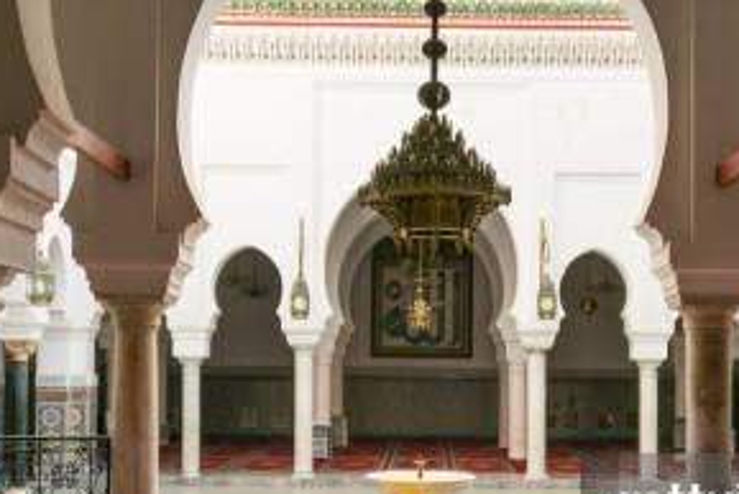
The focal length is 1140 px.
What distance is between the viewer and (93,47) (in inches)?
221

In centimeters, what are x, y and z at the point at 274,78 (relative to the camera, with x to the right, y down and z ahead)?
(-118, -211, 1478)

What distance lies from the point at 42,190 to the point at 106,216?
2000 millimetres

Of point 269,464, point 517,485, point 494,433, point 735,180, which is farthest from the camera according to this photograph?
point 494,433

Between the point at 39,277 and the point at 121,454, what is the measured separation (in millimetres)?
7618

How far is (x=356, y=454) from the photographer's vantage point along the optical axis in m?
18.2

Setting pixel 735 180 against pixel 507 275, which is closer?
pixel 735 180

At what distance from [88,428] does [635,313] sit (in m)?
7.08

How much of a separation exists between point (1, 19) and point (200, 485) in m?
11.1

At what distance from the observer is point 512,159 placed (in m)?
14.6

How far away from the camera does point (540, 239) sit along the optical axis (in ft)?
46.6

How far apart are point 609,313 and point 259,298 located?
6575 millimetres

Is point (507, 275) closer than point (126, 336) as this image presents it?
No

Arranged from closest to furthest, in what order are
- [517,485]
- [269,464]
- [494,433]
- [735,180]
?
[735,180] < [517,485] < [269,464] < [494,433]

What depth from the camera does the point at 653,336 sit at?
13770mm

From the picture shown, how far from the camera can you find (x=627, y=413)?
2130 cm

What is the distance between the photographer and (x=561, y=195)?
1450 cm

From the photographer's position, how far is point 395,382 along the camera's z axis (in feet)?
70.6

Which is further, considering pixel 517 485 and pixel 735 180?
pixel 517 485

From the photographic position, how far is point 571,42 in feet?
48.2

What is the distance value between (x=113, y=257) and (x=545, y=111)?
9.78 meters

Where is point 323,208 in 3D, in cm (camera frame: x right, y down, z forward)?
(-57, -47, 1451)

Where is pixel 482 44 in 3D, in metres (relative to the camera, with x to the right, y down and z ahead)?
(1.45, -2.56, 14.79)
